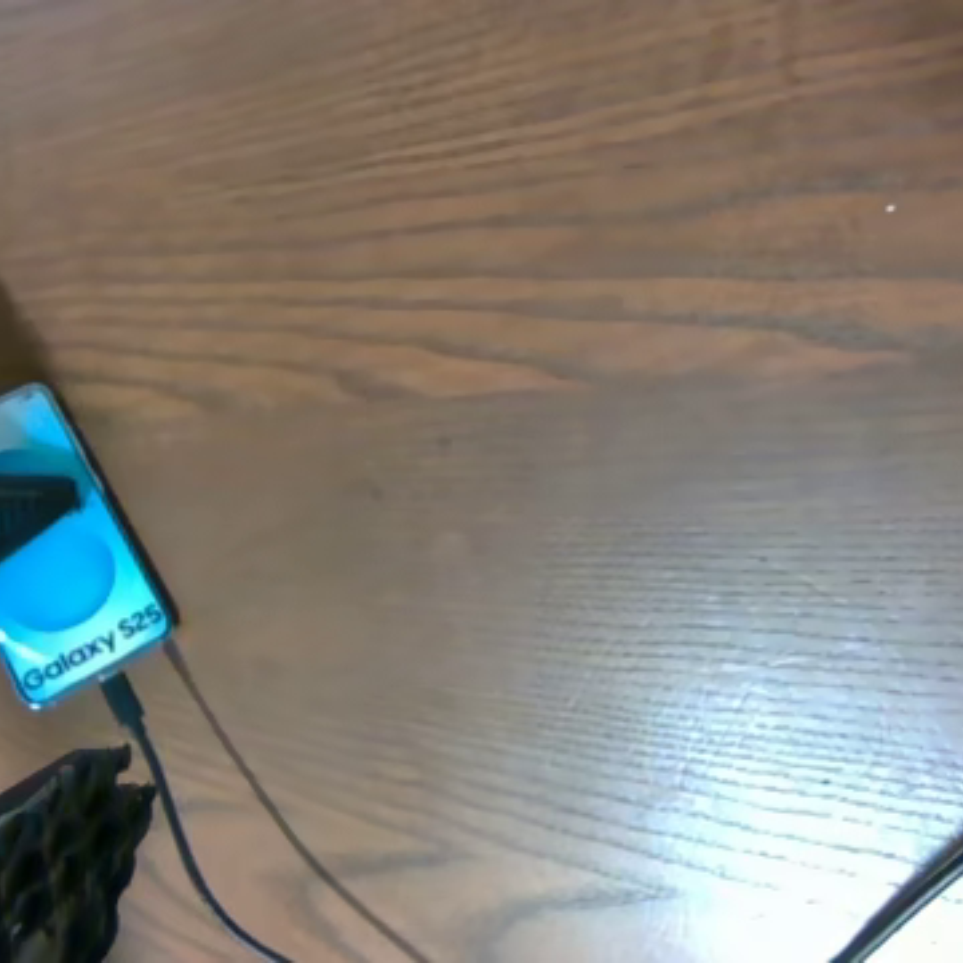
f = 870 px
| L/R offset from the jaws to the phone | 212 millimetres left |
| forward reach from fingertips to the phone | 267 millimetres |
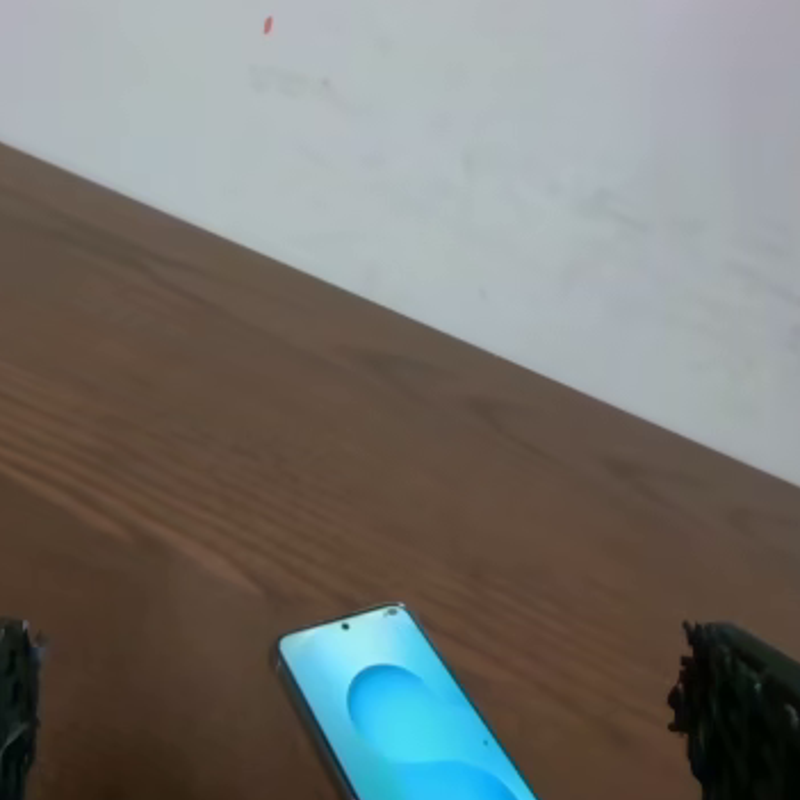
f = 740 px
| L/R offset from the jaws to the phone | 21 millimetres right |
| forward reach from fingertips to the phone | 116 millimetres |
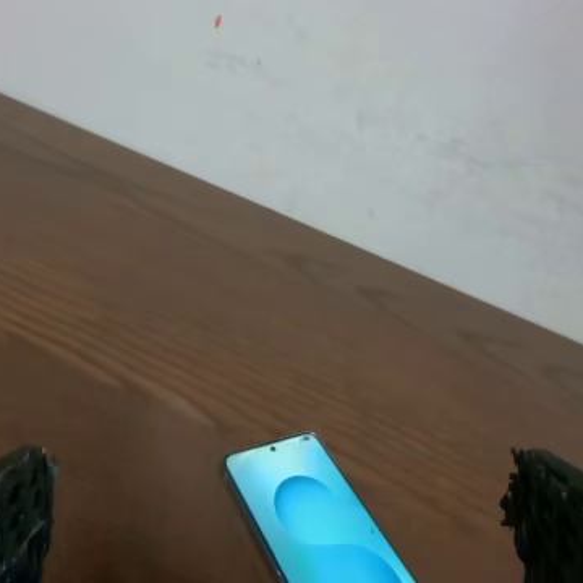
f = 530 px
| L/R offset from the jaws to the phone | 24 millimetres right |
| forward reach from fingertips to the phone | 117 millimetres |
